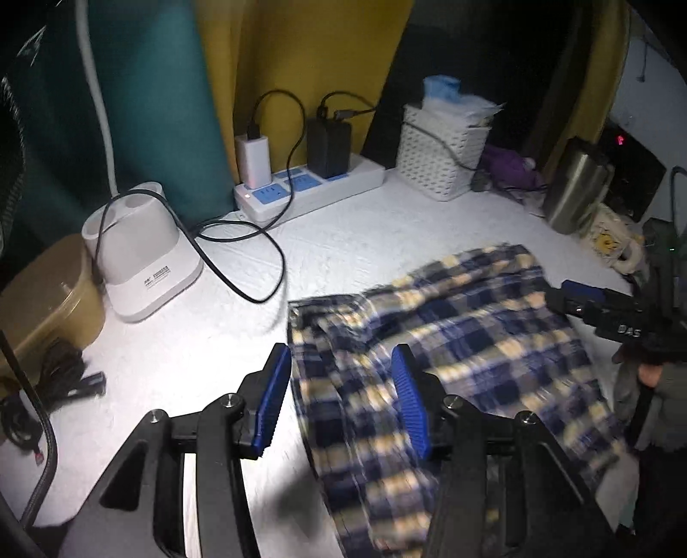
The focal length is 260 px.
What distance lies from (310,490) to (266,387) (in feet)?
0.309

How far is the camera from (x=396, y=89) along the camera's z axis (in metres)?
0.269

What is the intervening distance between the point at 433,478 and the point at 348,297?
0.479 feet

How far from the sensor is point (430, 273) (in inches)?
7.21

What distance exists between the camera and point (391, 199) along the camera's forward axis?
323mm

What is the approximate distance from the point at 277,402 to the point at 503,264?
206mm

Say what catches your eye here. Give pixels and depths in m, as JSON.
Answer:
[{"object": "plaid pants", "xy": [451, 343], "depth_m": 0.173}]

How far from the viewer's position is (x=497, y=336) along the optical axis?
0.175 m

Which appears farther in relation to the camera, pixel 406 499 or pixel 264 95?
pixel 264 95

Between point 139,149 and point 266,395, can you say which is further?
point 139,149

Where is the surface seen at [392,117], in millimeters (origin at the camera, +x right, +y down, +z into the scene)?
(72, -231, 306)

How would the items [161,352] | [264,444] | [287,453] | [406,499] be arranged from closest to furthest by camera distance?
[264,444], [406,499], [287,453], [161,352]

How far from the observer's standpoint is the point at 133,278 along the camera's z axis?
19.1cm

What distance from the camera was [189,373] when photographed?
16.1 centimetres

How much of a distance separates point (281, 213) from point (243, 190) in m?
0.057

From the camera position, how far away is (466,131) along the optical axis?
0.253 meters

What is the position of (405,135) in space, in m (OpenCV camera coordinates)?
(0.090, -0.207, 0.314)

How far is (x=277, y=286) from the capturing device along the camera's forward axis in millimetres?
219
